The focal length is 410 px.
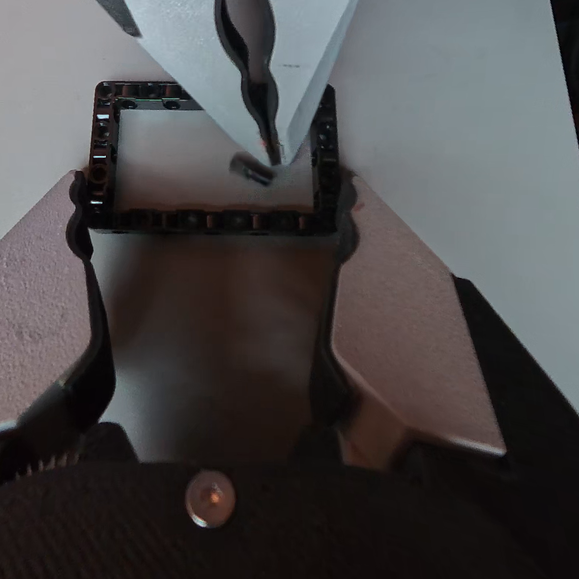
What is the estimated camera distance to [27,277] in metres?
0.080

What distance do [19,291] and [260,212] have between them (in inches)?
3.27

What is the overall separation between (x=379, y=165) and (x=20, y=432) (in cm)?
13.8

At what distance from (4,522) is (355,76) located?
0.539 feet

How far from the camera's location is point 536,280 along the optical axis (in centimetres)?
16.3

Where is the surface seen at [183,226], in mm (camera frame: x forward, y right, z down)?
(134, -36, -22)

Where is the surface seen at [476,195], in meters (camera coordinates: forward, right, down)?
(0.161, 0.067, -0.036)

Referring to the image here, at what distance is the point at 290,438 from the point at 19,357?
0.318ft

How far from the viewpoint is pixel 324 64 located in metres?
0.107

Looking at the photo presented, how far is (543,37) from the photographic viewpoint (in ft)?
0.554

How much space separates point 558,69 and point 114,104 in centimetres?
17.3

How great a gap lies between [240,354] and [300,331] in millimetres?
22

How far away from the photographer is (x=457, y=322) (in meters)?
0.087

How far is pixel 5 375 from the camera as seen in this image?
2.54 inches

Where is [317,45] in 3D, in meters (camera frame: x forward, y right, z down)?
(0.100, 0.008, -0.064)

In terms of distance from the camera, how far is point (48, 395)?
64 mm

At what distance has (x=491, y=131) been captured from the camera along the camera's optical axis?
0.536 ft

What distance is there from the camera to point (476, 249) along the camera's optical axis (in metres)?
0.160
